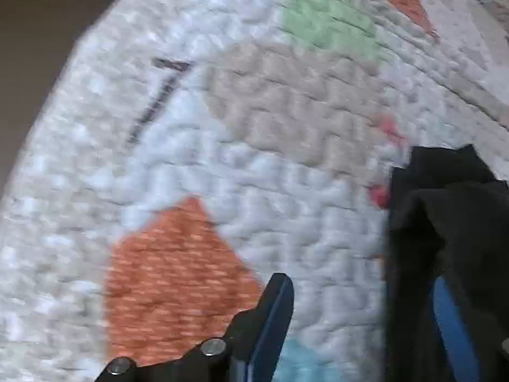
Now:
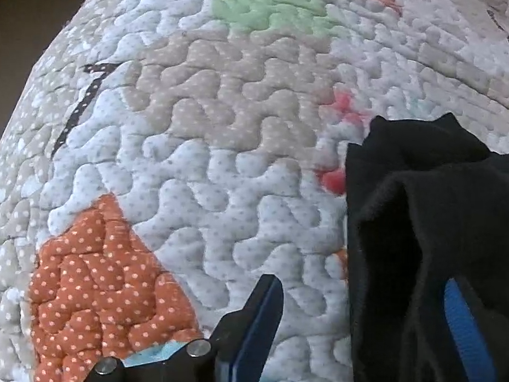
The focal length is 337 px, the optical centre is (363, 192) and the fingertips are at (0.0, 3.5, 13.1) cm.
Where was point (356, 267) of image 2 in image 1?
[390, 270]
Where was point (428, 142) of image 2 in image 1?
[452, 169]
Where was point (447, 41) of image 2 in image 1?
[472, 71]
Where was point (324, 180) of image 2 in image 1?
[373, 196]
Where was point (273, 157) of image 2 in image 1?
[335, 173]
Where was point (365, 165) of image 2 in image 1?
[404, 186]
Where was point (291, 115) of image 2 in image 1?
[350, 136]
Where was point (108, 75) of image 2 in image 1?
[184, 75]
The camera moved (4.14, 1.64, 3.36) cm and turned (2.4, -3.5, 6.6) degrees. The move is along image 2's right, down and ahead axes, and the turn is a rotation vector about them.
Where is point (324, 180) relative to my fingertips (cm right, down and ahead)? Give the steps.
Same point in image 1: (373, 196)
Lens distortion: small
Corrected for the turn = (373, 196) rotated by (-2.4, 3.5, -6.6) degrees = (395, 208)
Shift in x = 395 - 324 = 71 px
Pixels from centre = 395 - 363 = 32 px
Depth = (focal length * move right - pixels from centre * move ahead) / shift = (337 * 4.14 - 32 * 3.36) / 71 = (1395.18 - 107.52) / 71 = 1287.66 / 71 = 18.1 cm
Right of the camera = (x - centre x) * depth / focal length = (324 - 363) * 18.1 / 337 = -2.1 cm
Down from the camera = (y - centre y) * depth / focal length = (180 - 192) * 18.1 / 337 = -0.6 cm
Offset = (right, down, depth) - fingertips = (-2.1, -0.6, 18.1) - (0.0, 3.5, 13.1) = (-2.1, -4.1, 5.0) cm
Between the fingers? no
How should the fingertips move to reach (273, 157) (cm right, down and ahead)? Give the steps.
Same point in image 1: (335, 173)
Lens distortion: small
Corrected for the turn = (335, 173) rotated by (-2.4, 3.5, -6.6) degrees = (354, 189)
Shift in x = 354 - 273 = 81 px
Pixels from centre = 354 - 363 = -9 px
Depth = (focal length * move right - pixels from centre * move ahead) / shift = (337 * 4.14 - (-9) * 3.36) / 81 = (1395.18 - (-30.24)) / 81 = 1425.42 / 81 = 17.6 cm
Right of the camera = (x - centre x) * depth / focal length = (273 - 363) * 17.6 / 337 = -4.7 cm
Down from the camera = (y - centre y) * depth / focal length = (157 - 192) * 17.6 / 337 = -1.8 cm
Offset = (right, down, depth) - fingertips = (-4.7, -1.8, 17.6) - (0.0, 3.5, 13.1) = (-4.7, -5.3, 4.5) cm
Between the fingers? no
